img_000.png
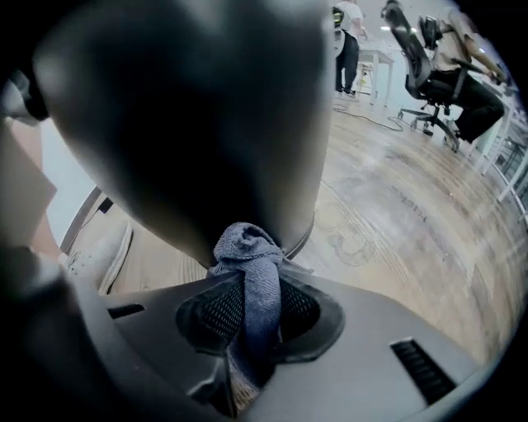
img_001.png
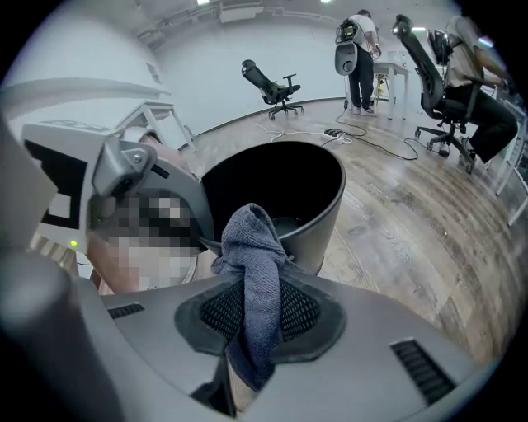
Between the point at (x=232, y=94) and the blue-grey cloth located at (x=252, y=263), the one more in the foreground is the blue-grey cloth located at (x=252, y=263).
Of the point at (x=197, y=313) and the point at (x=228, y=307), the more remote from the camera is the point at (x=228, y=307).
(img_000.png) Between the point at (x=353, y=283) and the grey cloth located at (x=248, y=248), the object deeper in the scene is the point at (x=353, y=283).
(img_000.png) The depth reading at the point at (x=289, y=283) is 8 centimetres.
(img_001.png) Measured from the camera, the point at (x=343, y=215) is 36 centimetres away.
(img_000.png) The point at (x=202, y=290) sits 6 centimetres from the camera.
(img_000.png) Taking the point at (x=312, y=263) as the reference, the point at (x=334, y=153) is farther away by 16 centimetres.
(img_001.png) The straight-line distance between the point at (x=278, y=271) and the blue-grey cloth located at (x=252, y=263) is 2 centimetres.
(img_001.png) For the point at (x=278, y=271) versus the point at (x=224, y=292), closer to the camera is the point at (x=224, y=292).
